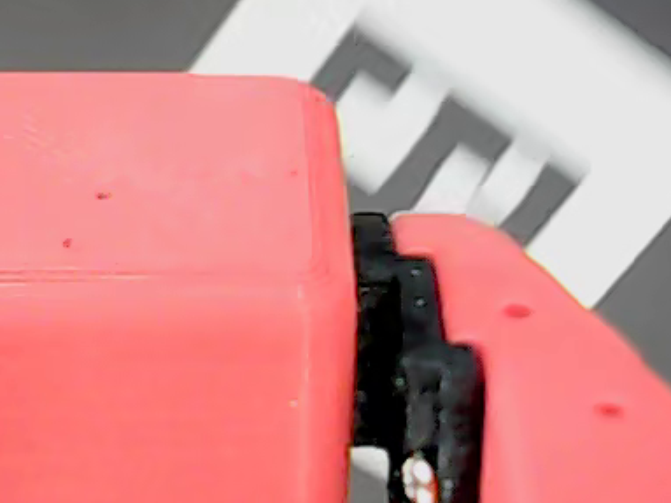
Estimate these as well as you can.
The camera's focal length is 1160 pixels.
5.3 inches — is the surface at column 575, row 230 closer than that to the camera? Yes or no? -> no
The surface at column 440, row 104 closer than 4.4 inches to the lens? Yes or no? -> no
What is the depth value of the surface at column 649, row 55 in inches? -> 8.5
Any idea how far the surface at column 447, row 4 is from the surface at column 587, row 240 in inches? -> 2.2
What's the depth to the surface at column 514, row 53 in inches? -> 8.5
